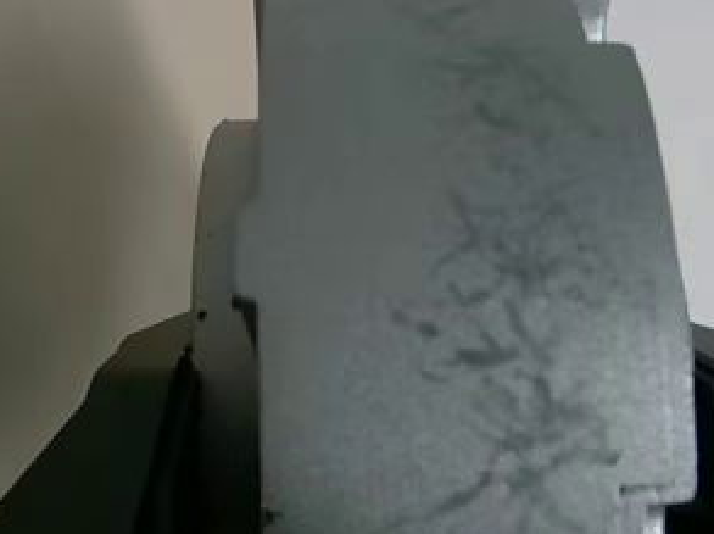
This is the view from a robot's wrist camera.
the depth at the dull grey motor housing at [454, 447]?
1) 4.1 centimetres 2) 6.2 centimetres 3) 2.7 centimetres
2
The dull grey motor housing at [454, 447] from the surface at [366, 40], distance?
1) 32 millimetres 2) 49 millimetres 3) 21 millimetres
1
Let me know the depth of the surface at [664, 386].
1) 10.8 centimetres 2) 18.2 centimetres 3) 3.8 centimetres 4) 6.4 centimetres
4
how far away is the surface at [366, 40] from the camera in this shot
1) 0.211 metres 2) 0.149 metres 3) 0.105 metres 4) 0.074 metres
4
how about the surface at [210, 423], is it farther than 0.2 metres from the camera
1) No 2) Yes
1
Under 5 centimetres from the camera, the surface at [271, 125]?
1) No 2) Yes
1
